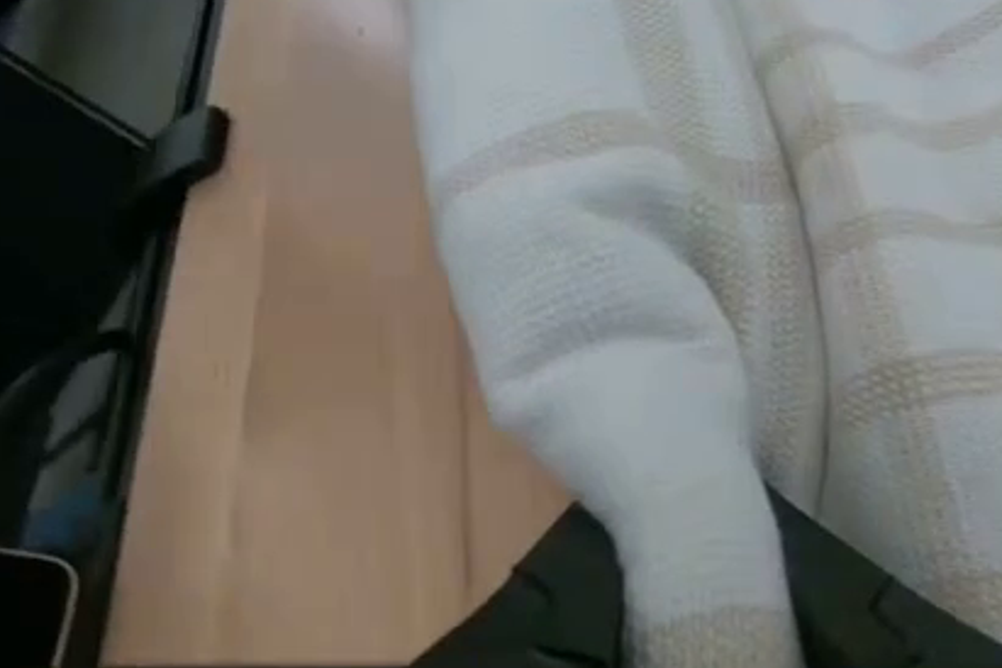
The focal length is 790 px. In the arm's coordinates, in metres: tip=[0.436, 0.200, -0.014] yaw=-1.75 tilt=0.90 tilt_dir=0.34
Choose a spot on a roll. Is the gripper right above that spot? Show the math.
Roll: at (683, 564)
Spot straight below the gripper: (685, 501)
Error right in the image ~ 0.013 m
Error up in the image ~ -0.013 m
Image right, in the arm's axes = (cos(yaw), sin(yaw)) = (cos(-1.75), sin(-1.75)) = (-0.178, -0.984)
Image up, in the arm's axes = (-sin(yaw), cos(yaw)) = (0.984, -0.178)
Move = error right * image right + error up * image up = 0.013 * (-0.178, -0.984) + (-0.013) * (0.984, -0.178) = (-0.015, -0.010) m
Target = tip + move = (0.436, 0.200) + (-0.015, -0.010) = (0.421, 0.190) m
Length of the move = sqrt((-0.015)**2 + (-0.010)**2) = 0.018 m
Lined up (within 0.02 m)? 0.018 < 0.02, so yes
